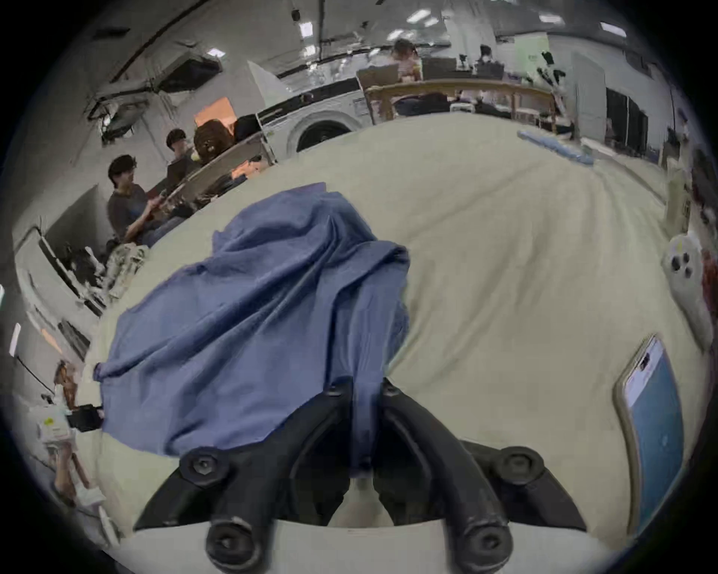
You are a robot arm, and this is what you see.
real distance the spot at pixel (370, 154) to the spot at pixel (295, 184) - 157 mm
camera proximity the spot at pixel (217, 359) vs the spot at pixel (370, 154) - the spot at pixel (217, 359)
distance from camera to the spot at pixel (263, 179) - 544 mm
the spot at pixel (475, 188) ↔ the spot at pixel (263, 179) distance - 583 mm
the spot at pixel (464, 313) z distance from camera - 114 mm
